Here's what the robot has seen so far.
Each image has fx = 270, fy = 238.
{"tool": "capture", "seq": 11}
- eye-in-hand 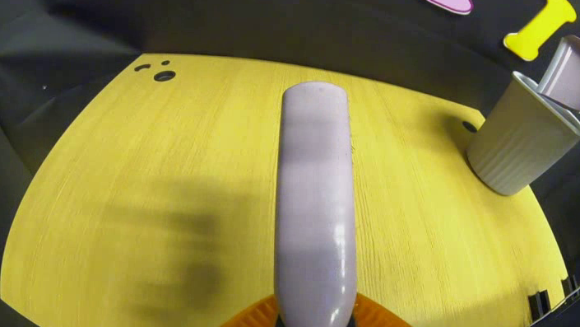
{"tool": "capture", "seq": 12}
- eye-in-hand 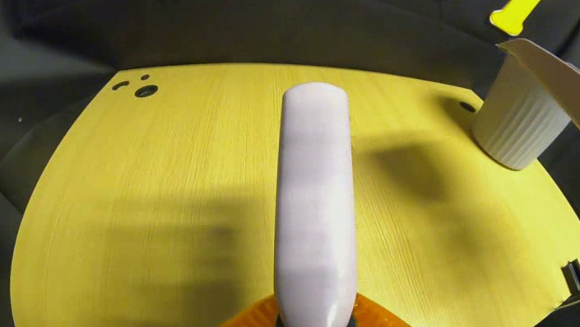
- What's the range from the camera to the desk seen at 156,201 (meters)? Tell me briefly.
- About 0.32 m from the camera.
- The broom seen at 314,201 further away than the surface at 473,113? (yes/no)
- No
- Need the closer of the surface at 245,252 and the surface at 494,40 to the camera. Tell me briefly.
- The surface at 245,252, I think.
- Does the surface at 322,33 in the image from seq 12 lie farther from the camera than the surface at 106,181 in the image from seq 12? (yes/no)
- Yes
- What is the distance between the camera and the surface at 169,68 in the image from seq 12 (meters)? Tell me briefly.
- The depth is 0.59 m.
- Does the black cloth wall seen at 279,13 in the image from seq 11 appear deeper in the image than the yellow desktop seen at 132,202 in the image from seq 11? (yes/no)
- Yes
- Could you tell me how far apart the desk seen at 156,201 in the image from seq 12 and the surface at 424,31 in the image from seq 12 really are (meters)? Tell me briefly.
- About 0.71 m.
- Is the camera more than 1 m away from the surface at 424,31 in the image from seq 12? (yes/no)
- No
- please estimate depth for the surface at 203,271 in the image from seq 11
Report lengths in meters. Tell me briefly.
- Roughly 0.29 m from the viewpoint.
